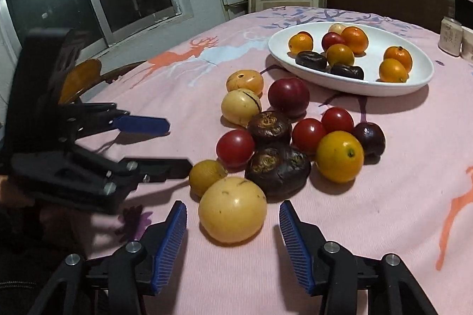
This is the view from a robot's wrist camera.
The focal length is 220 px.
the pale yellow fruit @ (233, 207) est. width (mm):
41
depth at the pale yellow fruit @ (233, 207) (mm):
117
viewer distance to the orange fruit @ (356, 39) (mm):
259
